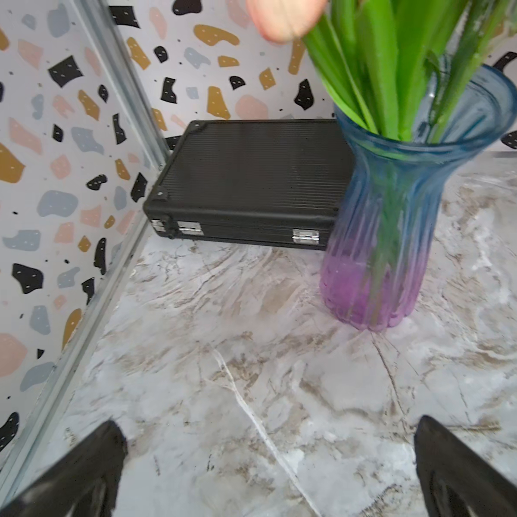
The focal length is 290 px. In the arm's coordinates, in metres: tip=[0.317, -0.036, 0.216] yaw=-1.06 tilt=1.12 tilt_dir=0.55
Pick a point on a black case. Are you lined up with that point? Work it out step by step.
Black case: at (249, 179)
Going straight down, the gripper lands at: (287, 476)
Gap right in the image ≈ -0.037 m
Gap up in the image ≈ 0.306 m
Image right, in the arm's axes = (cos(yaw), sin(yaw)) = (cos(-1.06), sin(-1.06)) = (0.489, -0.872)
Image up, in the arm's axes = (-sin(yaw), cos(yaw)) = (0.872, 0.489)
Move = gap right · image right + gap up · image up = -0.037 · (0.489, -0.872) + 0.306 · (0.872, 0.489) = (0.249, 0.182) m
Target = tip + move = (0.317, -0.036) + (0.249, 0.182) = (0.566, 0.146) m
Distance to move = √(0.249² + 0.182²) = 0.308 m
Lined up (within 0.02 m)? 0.308 ≥ 0.02, so no
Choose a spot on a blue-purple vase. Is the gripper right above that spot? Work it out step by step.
Blue-purple vase: at (387, 224)
Going straight down, the gripper lands at: (287, 476)
Gap right in the image ≈ 0.084 m
Gap up in the image ≈ 0.138 m
Image right, in the arm's axes = (cos(yaw), sin(yaw)) = (cos(-1.06), sin(-1.06)) = (0.489, -0.872)
Image up, in the arm's axes = (-sin(yaw), cos(yaw)) = (0.872, 0.489)
Move = gap right · image right + gap up · image up = 0.084 · (0.489, -0.872) + 0.138 · (0.872, 0.489) = (0.161, -0.006) m
Target = tip + move = (0.317, -0.036) + (0.161, -0.006) = (0.478, -0.042) m
Distance to move = √(0.161² + (-0.006)²) = 0.161 m
Lined up (within 0.02 m)? 0.161 ≥ 0.02, so no
